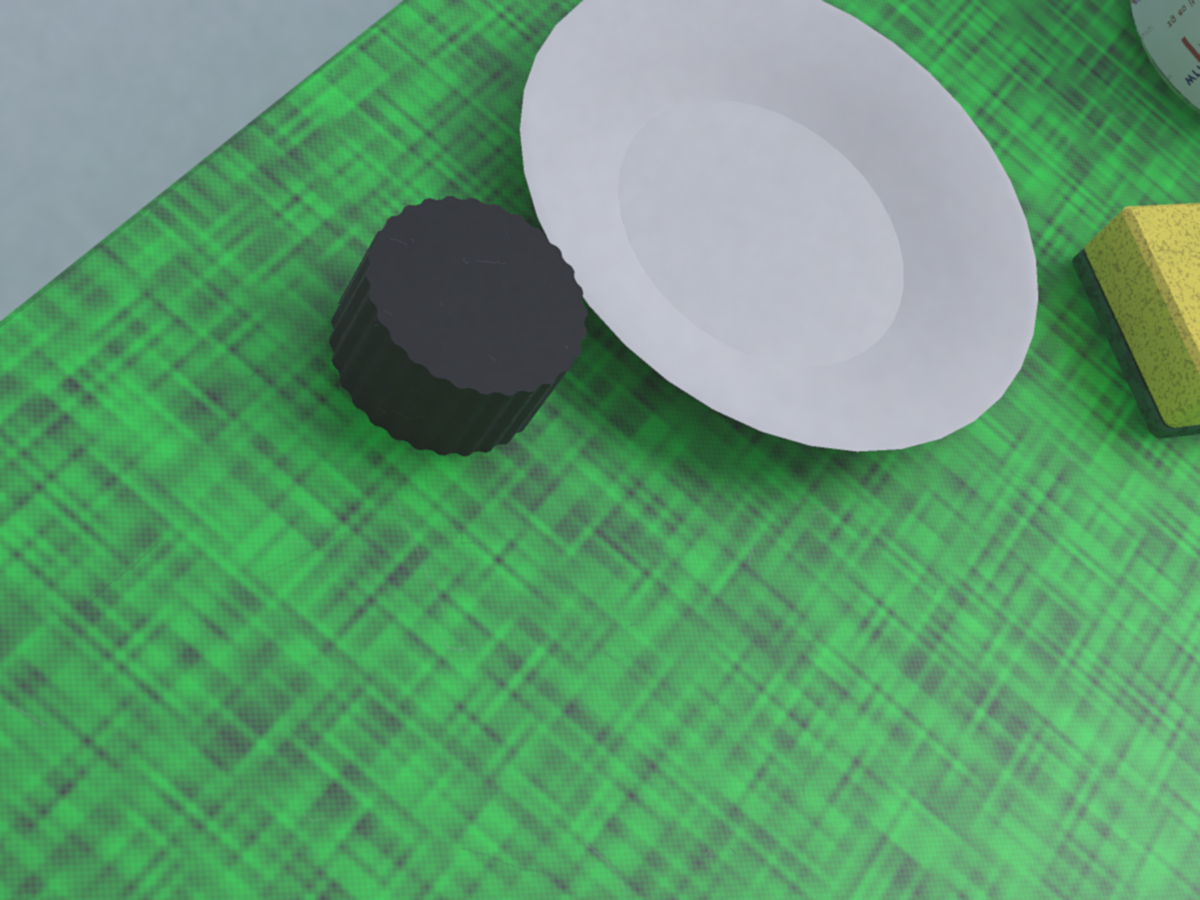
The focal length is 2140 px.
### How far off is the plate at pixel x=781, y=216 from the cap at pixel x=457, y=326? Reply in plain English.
It's about 13.8 cm.

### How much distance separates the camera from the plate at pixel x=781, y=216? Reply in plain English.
Depth: 62.1 cm.

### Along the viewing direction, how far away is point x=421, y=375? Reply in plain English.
Somewhere near 51.4 cm.

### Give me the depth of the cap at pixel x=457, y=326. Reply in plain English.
Its depth is about 52.1 cm.

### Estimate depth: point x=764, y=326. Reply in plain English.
Maybe 59.8 cm.

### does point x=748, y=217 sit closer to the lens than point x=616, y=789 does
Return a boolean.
False

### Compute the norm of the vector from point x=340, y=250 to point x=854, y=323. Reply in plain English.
About 15.1 cm.

